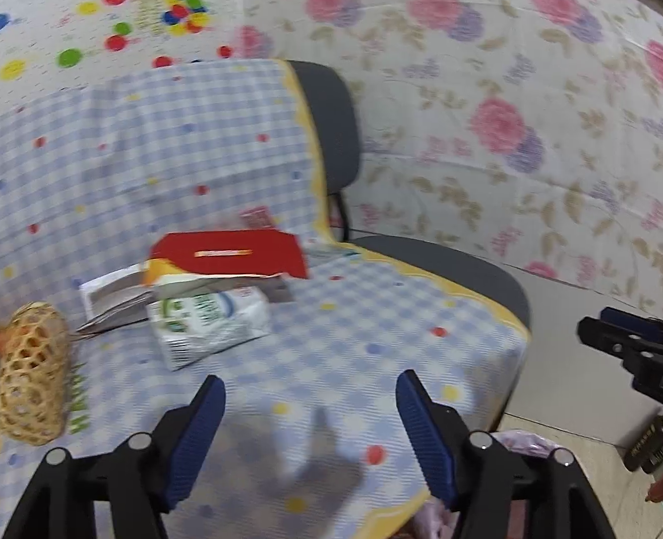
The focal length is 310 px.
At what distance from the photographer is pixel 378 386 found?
0.752 ft

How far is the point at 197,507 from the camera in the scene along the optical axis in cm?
12.8

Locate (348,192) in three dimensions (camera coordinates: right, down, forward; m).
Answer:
(0.040, -0.180, 0.717)

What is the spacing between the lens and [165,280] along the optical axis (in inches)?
9.86

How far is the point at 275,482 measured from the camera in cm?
16.4

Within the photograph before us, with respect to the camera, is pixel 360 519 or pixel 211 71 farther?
pixel 211 71

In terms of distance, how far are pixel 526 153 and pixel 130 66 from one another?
79.5cm

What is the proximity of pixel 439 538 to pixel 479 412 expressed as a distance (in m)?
0.181

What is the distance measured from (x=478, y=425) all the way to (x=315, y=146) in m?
0.470

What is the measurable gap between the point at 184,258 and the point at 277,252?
0.313ft

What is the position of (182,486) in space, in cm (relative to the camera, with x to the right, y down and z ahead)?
(-3.8, 5.5, 5.9)

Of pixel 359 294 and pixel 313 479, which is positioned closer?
pixel 313 479

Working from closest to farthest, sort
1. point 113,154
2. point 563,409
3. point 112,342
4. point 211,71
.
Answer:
point 112,342
point 113,154
point 211,71
point 563,409

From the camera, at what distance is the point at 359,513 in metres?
0.167

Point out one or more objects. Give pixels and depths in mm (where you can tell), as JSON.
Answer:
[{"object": "checked cloth", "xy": [311, 356], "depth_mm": 263}, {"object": "green-and-white milk carton", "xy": [210, 323], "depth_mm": 262}, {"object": "woven bamboo basket", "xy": [34, 376]}, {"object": "red packet", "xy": [230, 254], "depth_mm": 295}]

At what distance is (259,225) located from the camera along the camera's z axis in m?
0.371

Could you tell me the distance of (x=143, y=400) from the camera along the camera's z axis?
199mm

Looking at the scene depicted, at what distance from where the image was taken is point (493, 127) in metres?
0.491
